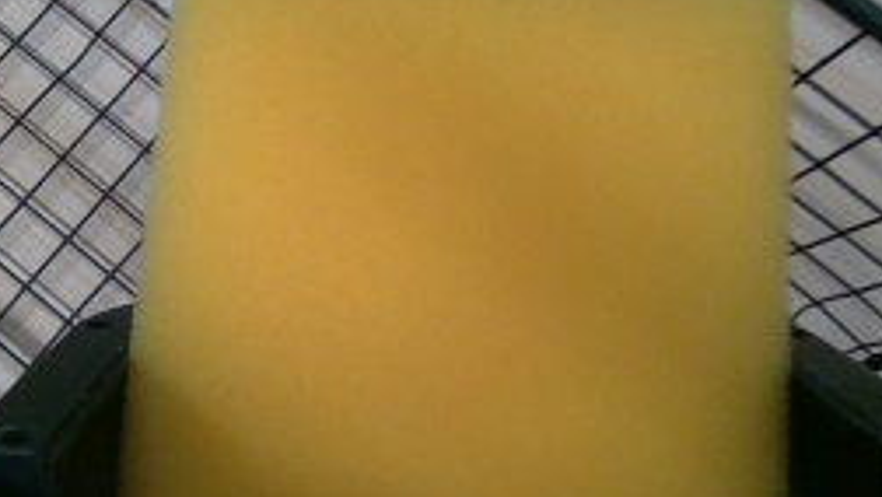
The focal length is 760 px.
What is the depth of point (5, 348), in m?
0.16
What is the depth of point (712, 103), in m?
0.07
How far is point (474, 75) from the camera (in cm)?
7.6
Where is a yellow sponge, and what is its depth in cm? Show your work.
Pixel: (463, 330)
Edges: (137, 326), (784, 343)
Apparent size = √((784 − 137)² + (343 − 326)²) = 647 px
Real size ≈ 6.5 cm
Depth = focal length × real size / apparent size = 760 × 6.5 / 647 = 7.6 cm
